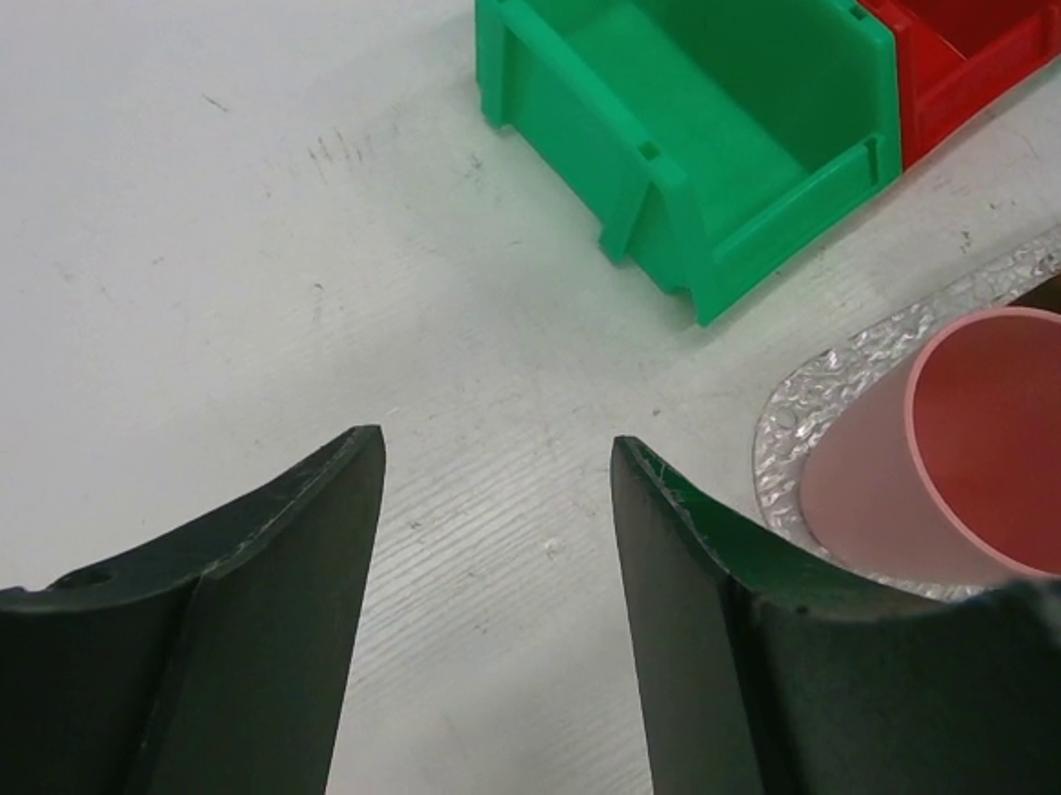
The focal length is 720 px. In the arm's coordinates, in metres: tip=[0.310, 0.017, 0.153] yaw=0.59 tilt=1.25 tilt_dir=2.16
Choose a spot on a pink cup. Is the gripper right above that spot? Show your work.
Pink cup: pixel (961, 475)
Where the gripper would land: (499, 537)
Offset right in the picture ≈ 0.176 m
Offset up in the picture ≈ 0.023 m
Picture right, in the arm's axes = (cos(yaw), sin(yaw)) = (cos(0.59), sin(0.59)) = (0.831, 0.556)
Picture up, in the arm's axes = (-sin(yaw), cos(yaw)) = (-0.556, 0.831)
Move = offset right × picture right + offset up × picture up = 0.176 × (0.831, 0.556) + 0.023 × (-0.556, 0.831) = (0.133, 0.117) m
Target = tip + move = (0.310, 0.017) + (0.133, 0.117) = (0.443, 0.134) m
Distance to move = √(0.133² + 0.117²) = 0.177 m
Lined up (within 0.02 m)? 0.177 ≥ 0.02, so no
